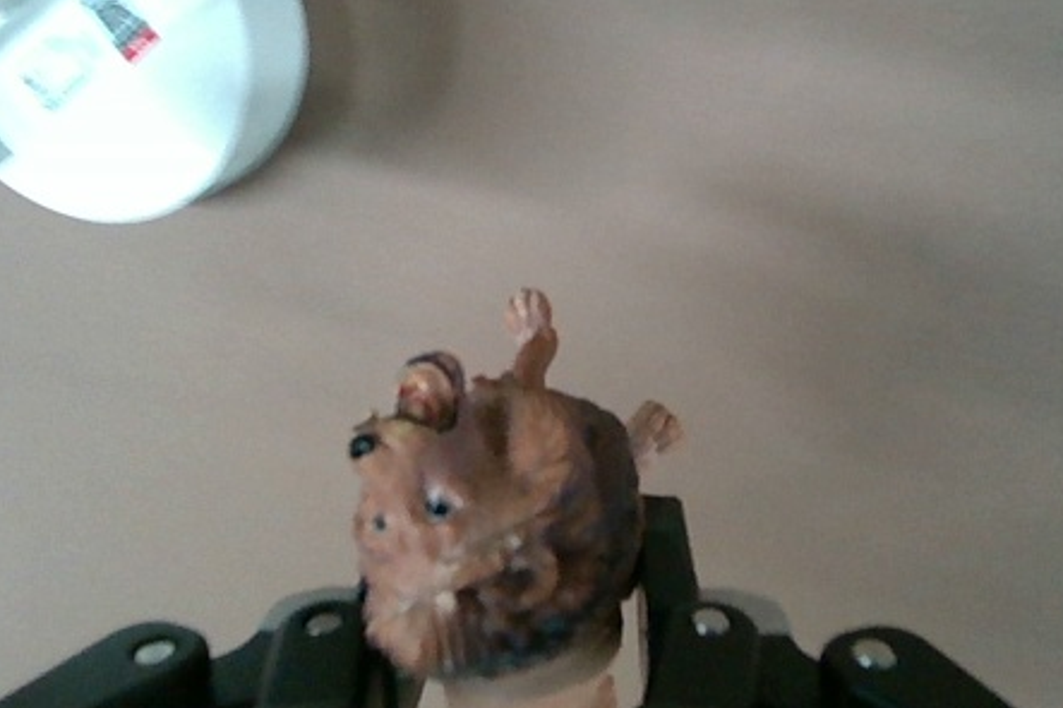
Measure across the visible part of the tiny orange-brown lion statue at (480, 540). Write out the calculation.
Real size ≈ 3.5 cm
Edges: (356, 516), (634, 570)
Size in the image = √((634 - 356)² + (570 - 516)²) = 283 px
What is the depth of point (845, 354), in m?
0.310
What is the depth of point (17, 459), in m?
0.385
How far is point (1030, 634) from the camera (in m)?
0.332
